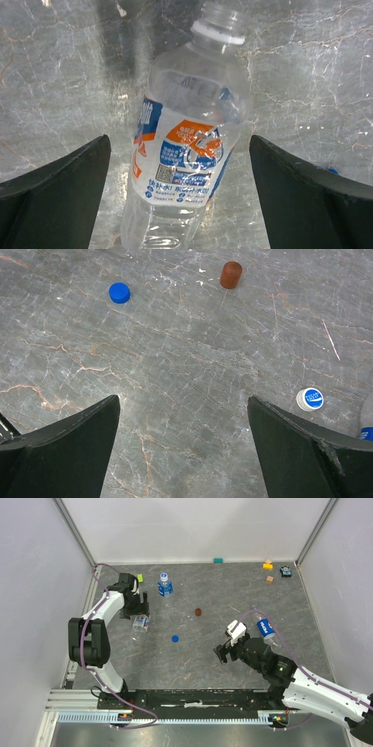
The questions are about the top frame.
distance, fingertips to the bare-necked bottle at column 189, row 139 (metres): 0.012
